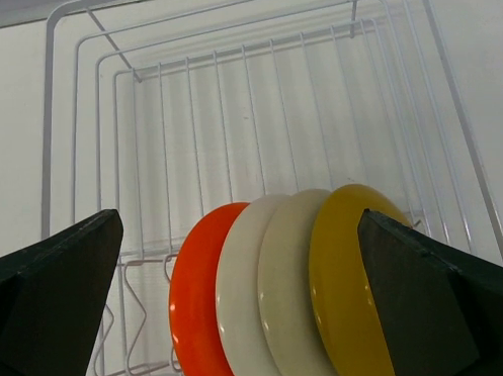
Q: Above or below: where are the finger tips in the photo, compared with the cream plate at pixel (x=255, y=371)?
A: The finger tips appear above the cream plate at pixel (x=255, y=371) in the photo.
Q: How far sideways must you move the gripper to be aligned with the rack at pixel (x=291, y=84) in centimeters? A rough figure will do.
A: Right: 5 centimeters.
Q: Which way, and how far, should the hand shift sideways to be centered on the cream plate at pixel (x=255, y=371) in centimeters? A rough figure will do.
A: Right: 1 centimeter.
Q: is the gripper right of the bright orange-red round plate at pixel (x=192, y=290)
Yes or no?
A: Yes.
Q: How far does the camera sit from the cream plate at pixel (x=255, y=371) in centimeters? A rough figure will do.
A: 23 centimeters.
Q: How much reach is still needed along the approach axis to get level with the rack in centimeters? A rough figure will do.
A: 25 centimeters.
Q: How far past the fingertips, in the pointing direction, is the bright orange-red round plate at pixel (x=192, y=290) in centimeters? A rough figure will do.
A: 2 centimeters.
